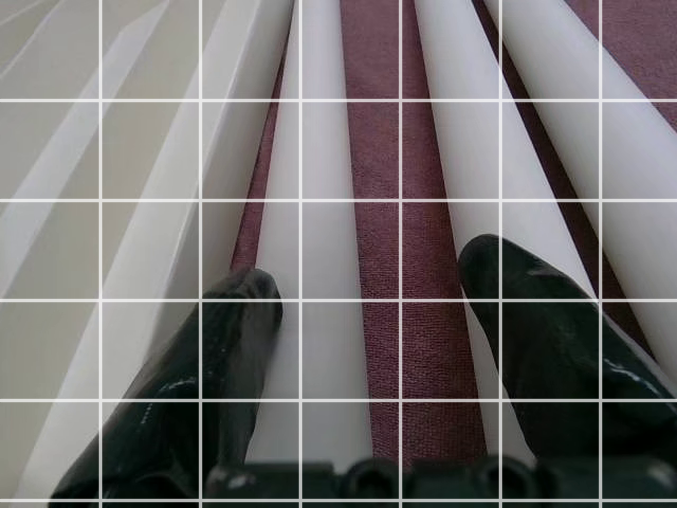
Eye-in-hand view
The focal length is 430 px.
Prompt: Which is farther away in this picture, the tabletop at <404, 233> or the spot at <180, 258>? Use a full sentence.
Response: Of the tabletop at <404, 233> and the spot at <180, 258>, the one farther from the camera is the tabletop at <404, 233>.

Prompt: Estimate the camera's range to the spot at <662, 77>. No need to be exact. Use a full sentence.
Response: Measured from the camera, the spot at <662, 77> is 18 centimeters away.

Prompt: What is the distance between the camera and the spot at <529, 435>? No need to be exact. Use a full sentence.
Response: Measured from the camera, the spot at <529, 435> is 7 centimeters away.

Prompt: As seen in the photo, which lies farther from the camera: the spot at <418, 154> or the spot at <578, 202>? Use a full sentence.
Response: For the spot at <418, 154> versus the spot at <578, 202>, the deeper object is the spot at <418, 154>.

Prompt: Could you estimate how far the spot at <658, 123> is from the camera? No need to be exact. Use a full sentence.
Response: The spot at <658, 123> appears at a camera distance of 14 centimeters.

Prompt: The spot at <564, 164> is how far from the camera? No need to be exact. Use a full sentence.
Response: The camera is separated from the spot at <564, 164> by 15 centimeters.

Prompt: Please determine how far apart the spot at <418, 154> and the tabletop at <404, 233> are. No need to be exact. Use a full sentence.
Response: A straight line from the spot at <418, 154> to the tabletop at <404, 233> would be 4 centimeters long.

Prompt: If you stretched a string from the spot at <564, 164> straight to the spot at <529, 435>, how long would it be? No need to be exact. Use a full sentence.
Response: The distance separating the spot at <564, 164> and the spot at <529, 435> is roughly 11 centimeters.

